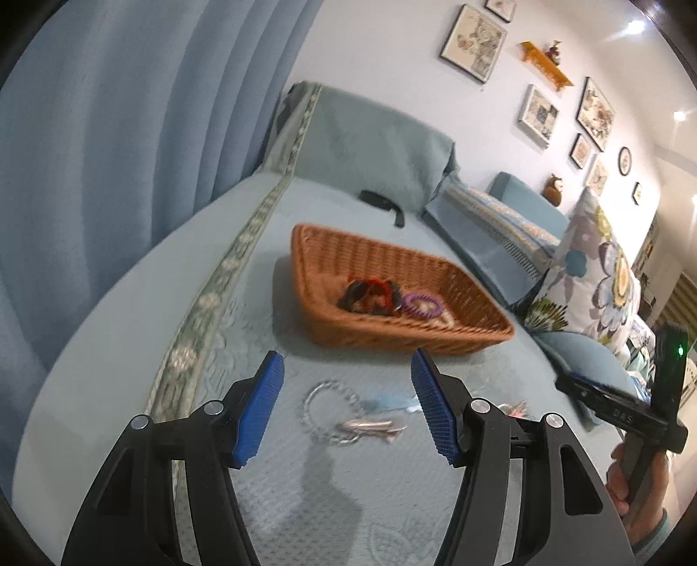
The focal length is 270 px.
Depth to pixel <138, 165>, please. Approximately 27.7 centimetres
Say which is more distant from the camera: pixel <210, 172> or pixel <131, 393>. Pixel <210, 172>
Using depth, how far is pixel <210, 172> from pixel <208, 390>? Approximately 60.4 centimetres
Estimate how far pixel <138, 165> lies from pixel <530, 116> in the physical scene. Approximately 182.4 centimetres
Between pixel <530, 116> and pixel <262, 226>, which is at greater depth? Pixel <530, 116>
